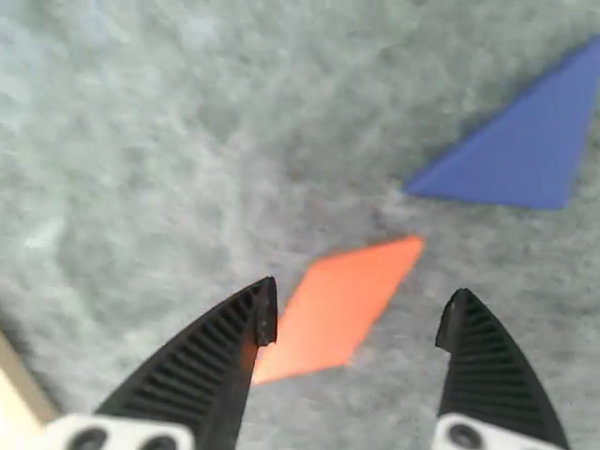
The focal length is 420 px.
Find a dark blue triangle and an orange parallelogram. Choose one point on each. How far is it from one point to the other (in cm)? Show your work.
Dark blue triangle: pixel (516, 155), depth ≈ 12.5 cm
Orange parallelogram: pixel (342, 305), depth ≈ 14.3 cm
Offset in the image plane ≈ 6.9 cm
Depth offset = 14.3 − 12.5 = 1.8 cm
Straight-line distance = √(offset in the image plane² + depth offset²) = √(6.9² + 1.8²) = 7.1 cm
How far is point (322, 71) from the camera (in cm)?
12.9
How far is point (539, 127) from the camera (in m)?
0.122
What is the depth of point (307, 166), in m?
0.136
